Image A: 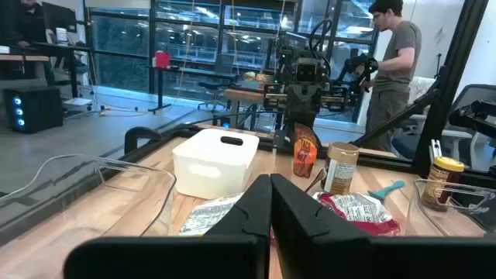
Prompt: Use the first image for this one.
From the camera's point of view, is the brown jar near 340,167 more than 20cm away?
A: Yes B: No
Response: A

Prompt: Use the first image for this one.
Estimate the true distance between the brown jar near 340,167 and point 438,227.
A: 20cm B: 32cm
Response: A

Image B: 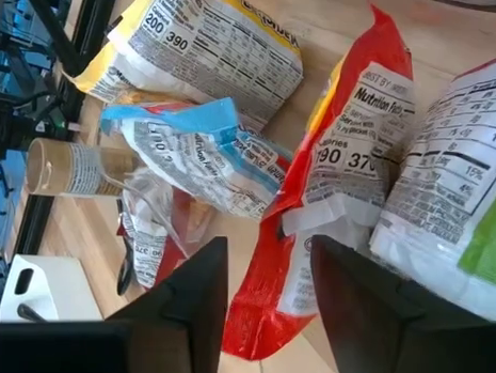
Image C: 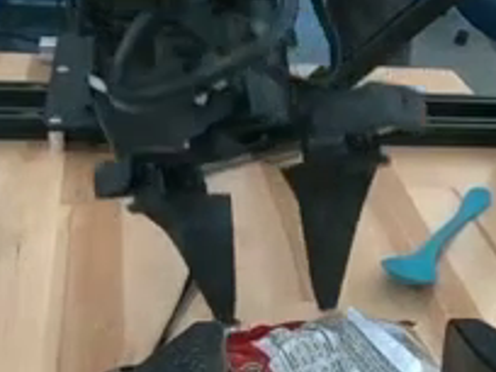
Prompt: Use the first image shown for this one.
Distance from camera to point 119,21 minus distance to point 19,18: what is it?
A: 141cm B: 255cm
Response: A

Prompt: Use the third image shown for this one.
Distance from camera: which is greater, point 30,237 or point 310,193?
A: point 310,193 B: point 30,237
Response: B

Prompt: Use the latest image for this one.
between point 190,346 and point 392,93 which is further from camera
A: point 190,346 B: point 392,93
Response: B

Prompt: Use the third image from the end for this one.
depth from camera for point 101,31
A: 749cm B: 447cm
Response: B

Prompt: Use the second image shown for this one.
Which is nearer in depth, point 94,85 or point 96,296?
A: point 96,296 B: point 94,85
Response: B

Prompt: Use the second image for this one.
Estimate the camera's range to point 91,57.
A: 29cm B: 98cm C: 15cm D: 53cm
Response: D

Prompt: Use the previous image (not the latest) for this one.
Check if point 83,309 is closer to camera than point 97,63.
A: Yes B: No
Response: B

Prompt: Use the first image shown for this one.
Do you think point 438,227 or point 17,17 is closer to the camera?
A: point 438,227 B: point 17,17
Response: A

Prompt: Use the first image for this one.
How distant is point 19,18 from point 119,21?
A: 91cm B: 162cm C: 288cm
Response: B

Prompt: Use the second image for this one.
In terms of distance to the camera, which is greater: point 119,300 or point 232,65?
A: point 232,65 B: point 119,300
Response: B

